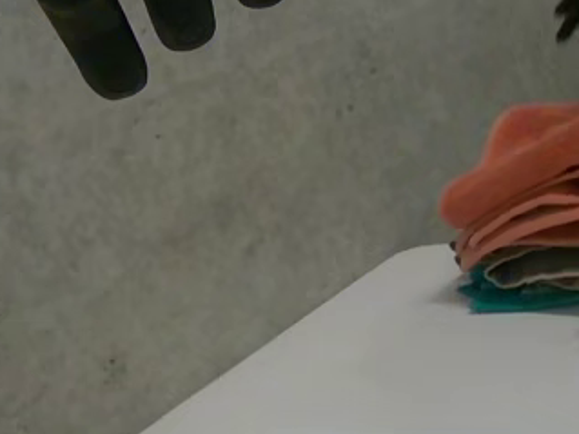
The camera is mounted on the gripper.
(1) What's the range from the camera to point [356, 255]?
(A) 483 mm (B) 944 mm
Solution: (B)
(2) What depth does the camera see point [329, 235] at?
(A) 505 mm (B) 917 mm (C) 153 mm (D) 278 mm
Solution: (B)
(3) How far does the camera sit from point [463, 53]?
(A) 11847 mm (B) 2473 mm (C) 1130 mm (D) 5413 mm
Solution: (C)
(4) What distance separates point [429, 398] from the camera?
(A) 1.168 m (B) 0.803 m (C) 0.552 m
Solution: (C)
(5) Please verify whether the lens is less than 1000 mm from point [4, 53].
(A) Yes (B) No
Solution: (A)
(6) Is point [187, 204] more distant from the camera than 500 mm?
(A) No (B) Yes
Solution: (B)
